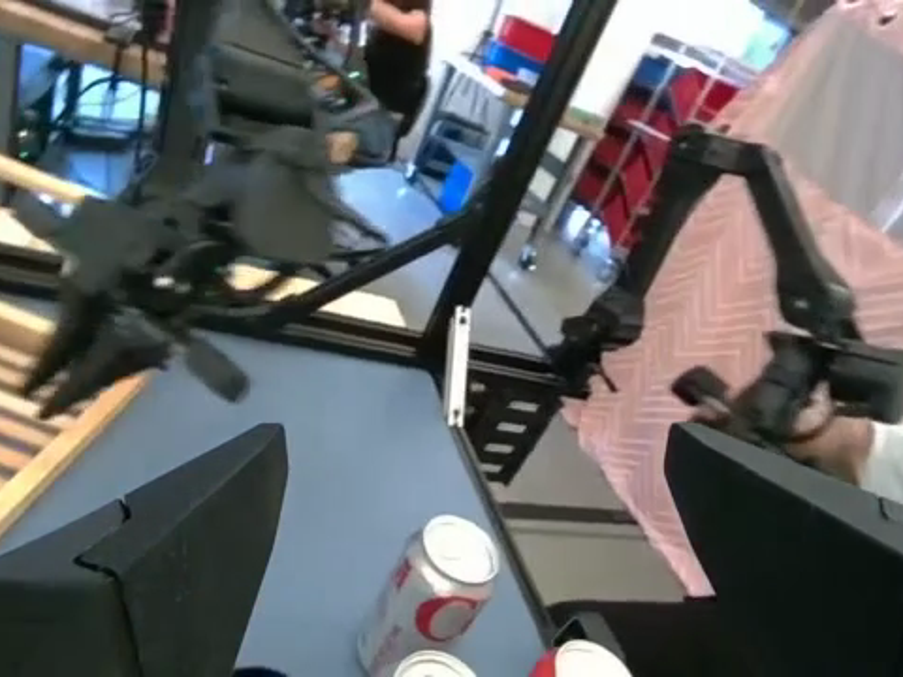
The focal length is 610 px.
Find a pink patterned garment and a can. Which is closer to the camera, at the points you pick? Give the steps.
Pink patterned garment: at (710, 303), depth ≈ 190.4 cm
Can: at (435, 595), depth ≈ 33.9 cm
Comparison: 33.9 < 190.4
Answer: can
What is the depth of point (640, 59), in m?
4.116
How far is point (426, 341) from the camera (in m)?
0.813
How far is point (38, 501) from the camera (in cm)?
44.5
